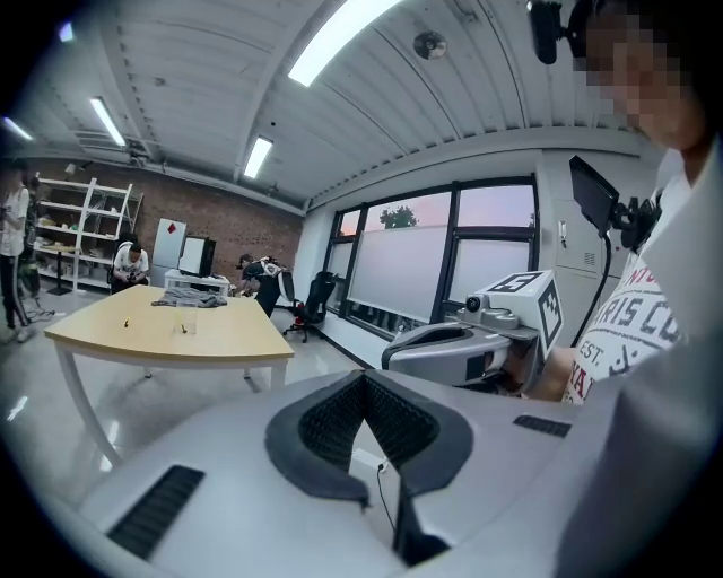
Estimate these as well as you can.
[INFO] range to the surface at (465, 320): 0.18 m
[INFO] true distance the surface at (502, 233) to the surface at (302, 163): 3.17 m
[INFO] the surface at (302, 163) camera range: 2.50 m
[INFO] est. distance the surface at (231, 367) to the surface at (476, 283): 2.13 m
